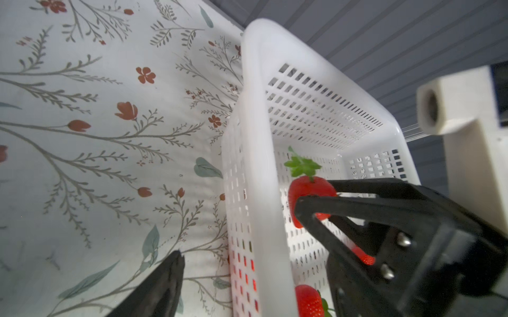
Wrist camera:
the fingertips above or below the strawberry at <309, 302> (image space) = above
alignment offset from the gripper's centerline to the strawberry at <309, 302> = right 5.1 cm, down 9.7 cm
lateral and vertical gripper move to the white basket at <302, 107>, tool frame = right 5.6 cm, up 4.5 cm
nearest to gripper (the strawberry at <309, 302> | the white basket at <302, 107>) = strawberry
